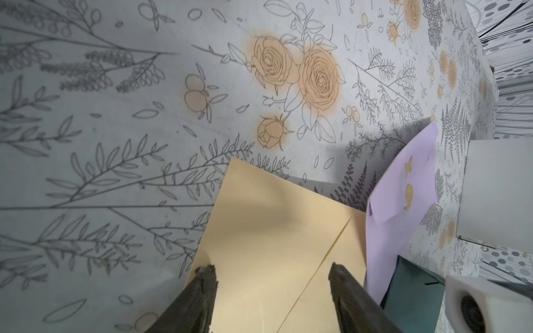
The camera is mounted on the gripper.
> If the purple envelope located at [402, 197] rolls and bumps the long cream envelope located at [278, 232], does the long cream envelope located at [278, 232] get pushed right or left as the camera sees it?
Left
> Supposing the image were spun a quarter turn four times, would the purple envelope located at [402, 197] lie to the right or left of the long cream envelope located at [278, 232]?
Right
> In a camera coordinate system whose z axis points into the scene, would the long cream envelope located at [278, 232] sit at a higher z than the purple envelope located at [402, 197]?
No
